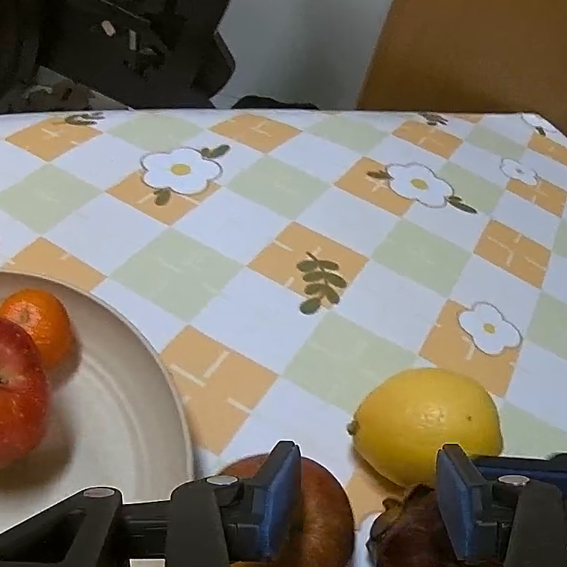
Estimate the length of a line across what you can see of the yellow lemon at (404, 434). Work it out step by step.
Actual size ≈ 6.2 cm
Edges: (358, 458), (488, 393)
Size in the image = √((488 − 358)² + (458 − 393)²) = 145 px
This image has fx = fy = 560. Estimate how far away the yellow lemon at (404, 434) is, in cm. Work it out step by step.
Distance from the camera = focal length × actual size / size in the image = 560 × 6.2 / 145 = 23.9 cm
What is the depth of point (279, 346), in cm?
28.5
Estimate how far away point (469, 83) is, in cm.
58.5
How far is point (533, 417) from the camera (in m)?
0.30
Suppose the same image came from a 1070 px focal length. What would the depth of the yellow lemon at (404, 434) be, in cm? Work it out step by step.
Distance from the camera = focal length × actual size / size in the image = 1070 × 6.2 / 145 = 45.8 cm
